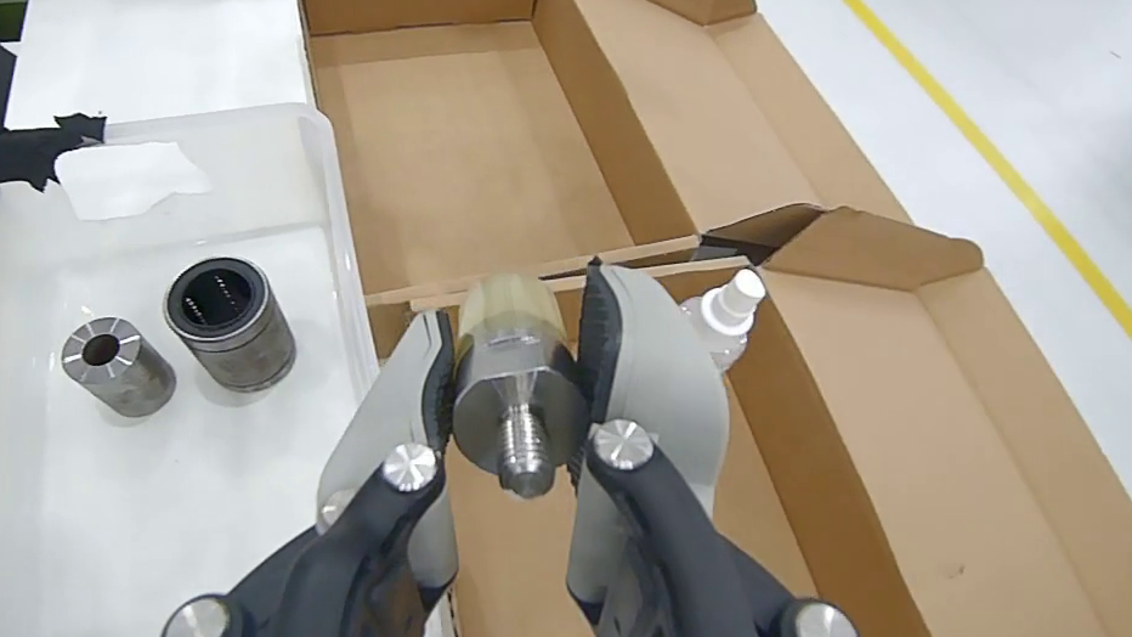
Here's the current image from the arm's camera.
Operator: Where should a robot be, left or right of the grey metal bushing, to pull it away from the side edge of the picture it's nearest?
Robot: Right.
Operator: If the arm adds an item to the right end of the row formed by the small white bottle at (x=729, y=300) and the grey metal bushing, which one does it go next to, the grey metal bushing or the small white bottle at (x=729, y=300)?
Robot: The small white bottle.
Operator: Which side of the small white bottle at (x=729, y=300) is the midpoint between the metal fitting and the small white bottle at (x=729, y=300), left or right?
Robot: Left.
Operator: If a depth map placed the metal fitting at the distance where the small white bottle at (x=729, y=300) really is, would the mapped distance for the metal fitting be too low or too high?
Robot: Too high.
